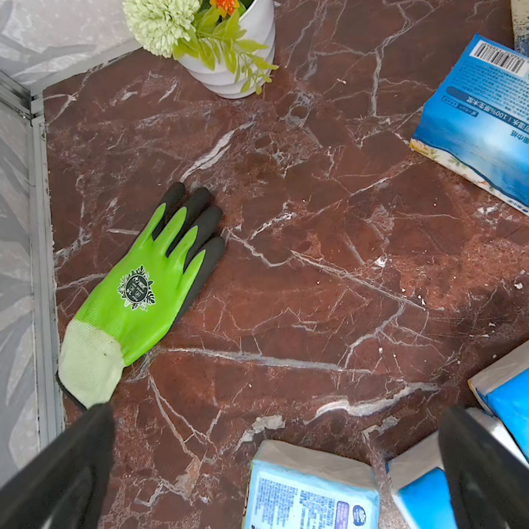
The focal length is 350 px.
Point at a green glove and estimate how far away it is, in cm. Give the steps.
Pixel: (150, 284)
Edges: (110, 271), (176, 320)
Apparent span = √((176 - 110)² + (320 - 271)²) = 82 px
Actual span ≈ 9.3 cm
Distance = focal length · actual span / apparent span = 350 · 9.3 / 82 = 39.7 cm
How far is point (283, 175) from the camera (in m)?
0.391
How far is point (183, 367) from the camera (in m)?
0.363
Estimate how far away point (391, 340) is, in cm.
33.0
